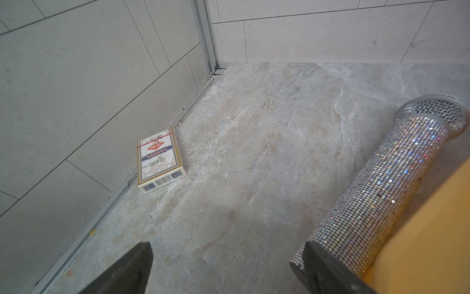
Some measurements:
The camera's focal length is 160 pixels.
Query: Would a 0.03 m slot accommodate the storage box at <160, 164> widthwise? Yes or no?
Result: No
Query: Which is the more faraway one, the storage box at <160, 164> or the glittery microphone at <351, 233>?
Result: The storage box
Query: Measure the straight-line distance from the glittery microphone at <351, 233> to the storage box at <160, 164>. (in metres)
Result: 0.208 m
